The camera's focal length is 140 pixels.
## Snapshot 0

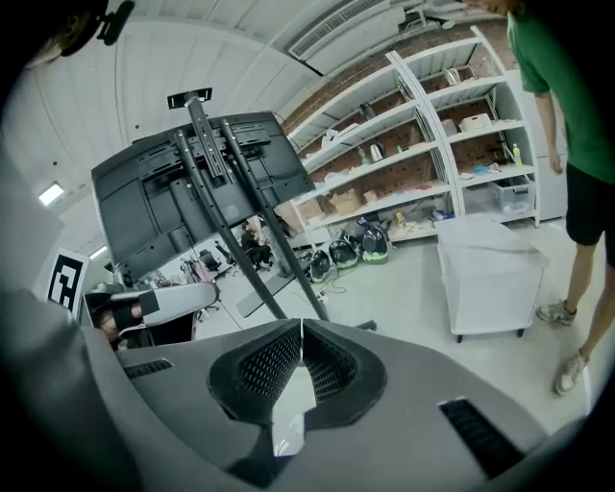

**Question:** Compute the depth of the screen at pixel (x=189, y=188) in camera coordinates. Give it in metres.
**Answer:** The distance from the camera to the screen at pixel (x=189, y=188) comes out to 0.55 m.

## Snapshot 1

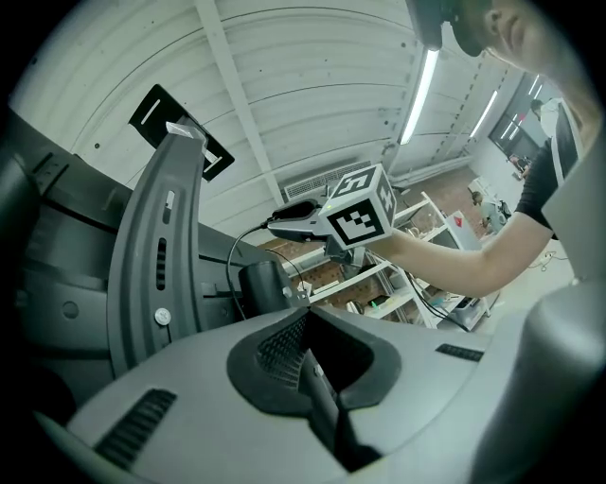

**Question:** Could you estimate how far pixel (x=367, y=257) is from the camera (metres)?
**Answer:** Seen from the camera, pixel (x=367, y=257) lies at a depth of 2.17 m.

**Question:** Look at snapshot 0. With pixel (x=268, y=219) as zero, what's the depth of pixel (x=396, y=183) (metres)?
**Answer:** Along the optical axis, pixel (x=396, y=183) lies beyond pixel (x=268, y=219) by 1.22 m.

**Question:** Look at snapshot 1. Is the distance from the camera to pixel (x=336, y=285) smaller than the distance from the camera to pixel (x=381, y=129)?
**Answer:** yes

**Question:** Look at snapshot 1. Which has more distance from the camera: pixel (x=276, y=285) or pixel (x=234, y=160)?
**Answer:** Ranking pixel (x=234, y=160) and pixel (x=276, y=285) by depth, the farther comes out as pixel (x=234, y=160).

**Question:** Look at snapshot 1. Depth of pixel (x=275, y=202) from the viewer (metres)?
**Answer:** The distance from the camera to pixel (x=275, y=202) comes out to 2.24 m.

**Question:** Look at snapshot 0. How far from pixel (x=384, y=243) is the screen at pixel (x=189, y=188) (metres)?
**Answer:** The distance separating the screen at pixel (x=189, y=188) and pixel (x=384, y=243) is roughly 1.72 m.

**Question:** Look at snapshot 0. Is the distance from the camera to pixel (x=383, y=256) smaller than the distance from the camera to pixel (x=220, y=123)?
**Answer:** no

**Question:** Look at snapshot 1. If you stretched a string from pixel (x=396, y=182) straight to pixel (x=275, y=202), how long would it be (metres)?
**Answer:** The real-world distance between pixel (x=396, y=182) and pixel (x=275, y=202) is approximately 2.29 m.

